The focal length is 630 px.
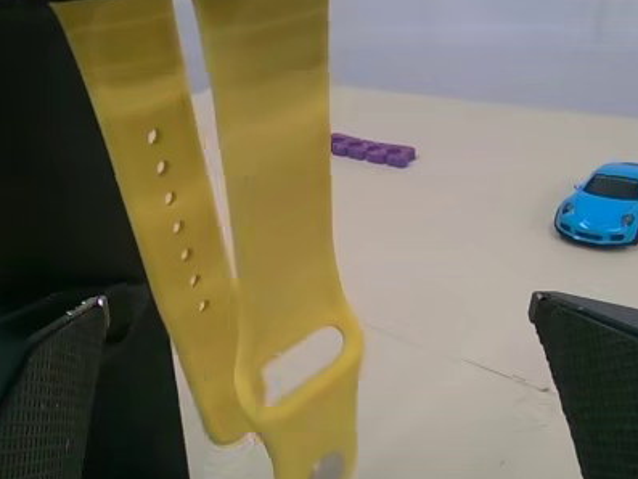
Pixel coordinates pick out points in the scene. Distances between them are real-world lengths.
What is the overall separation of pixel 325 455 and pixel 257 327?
2.05 inches

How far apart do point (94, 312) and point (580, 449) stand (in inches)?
2.89

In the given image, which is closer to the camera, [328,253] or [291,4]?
[291,4]

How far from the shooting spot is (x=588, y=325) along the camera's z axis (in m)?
0.090

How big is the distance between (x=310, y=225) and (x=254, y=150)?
0.066ft

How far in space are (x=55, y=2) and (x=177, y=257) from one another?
0.161 ft

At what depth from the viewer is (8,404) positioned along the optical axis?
63mm

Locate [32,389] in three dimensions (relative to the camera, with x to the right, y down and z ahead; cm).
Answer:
(-3.3, 1.7, 6.9)

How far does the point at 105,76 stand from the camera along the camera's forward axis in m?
0.101

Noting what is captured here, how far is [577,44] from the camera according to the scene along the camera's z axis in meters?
0.768

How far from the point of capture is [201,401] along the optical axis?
13.6cm

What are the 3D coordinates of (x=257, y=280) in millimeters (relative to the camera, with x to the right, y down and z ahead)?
(-12, 8, 117)

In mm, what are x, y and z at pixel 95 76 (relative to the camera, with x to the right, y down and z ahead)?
(-36, -26, 101)

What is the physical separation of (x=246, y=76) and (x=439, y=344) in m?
0.224

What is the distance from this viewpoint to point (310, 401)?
0.446 feet

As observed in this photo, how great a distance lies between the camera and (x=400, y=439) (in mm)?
244

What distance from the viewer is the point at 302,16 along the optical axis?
0.328 ft

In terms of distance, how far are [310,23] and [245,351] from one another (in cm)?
6.1

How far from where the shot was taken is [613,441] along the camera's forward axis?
0.084 meters
